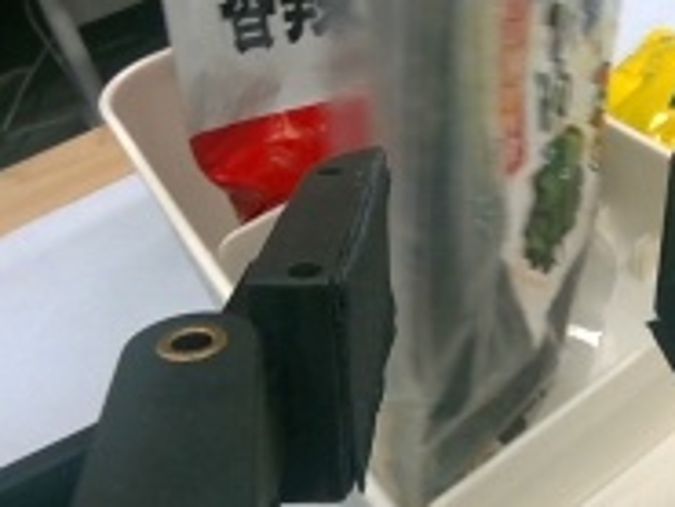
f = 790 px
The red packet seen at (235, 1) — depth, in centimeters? I'd estimate 24.0 centimeters.
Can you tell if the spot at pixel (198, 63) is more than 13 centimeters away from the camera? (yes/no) yes
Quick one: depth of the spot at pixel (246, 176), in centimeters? Looks like 24.0 centimeters.
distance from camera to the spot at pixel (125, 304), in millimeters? 331 millimeters.
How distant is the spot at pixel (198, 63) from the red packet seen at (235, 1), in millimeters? Around 23 millimeters, point to point.
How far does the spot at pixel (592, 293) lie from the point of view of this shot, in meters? About 0.263 meters from the camera.
